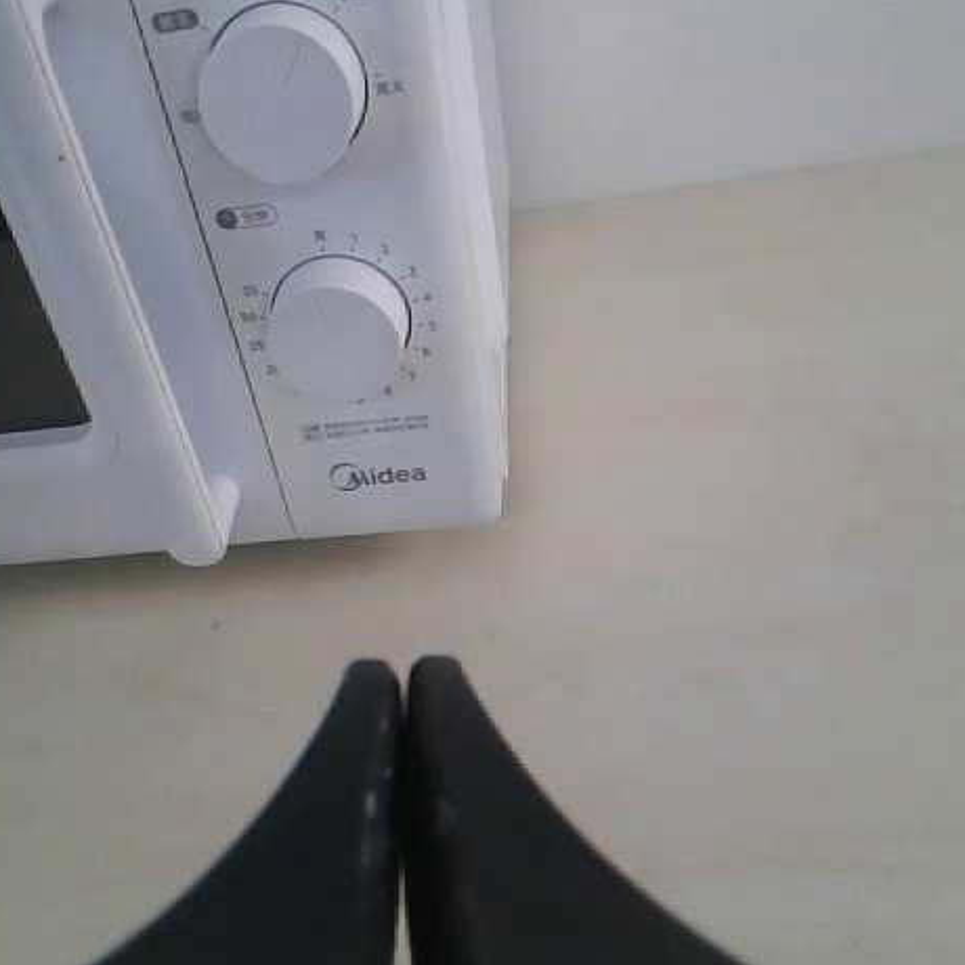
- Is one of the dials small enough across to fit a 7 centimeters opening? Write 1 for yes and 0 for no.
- 1
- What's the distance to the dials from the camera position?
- approximately 32.8 centimeters
